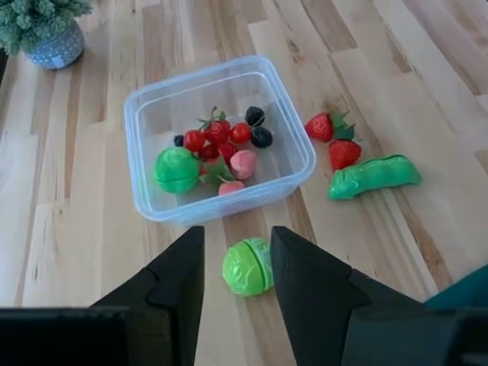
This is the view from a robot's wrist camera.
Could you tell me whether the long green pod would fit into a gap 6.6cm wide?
Yes
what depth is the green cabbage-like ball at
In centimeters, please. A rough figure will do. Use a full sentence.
Measured from the camera, the green cabbage-like ball is 29cm away.
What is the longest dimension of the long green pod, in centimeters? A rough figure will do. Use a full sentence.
Judging from the image, the long green pod is about 9cm long.
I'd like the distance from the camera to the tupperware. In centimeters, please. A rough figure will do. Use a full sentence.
The distance from the camera to the tupperware is 38cm.
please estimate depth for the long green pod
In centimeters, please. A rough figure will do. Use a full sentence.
By my estimate, the long green pod is 32cm from the camera.
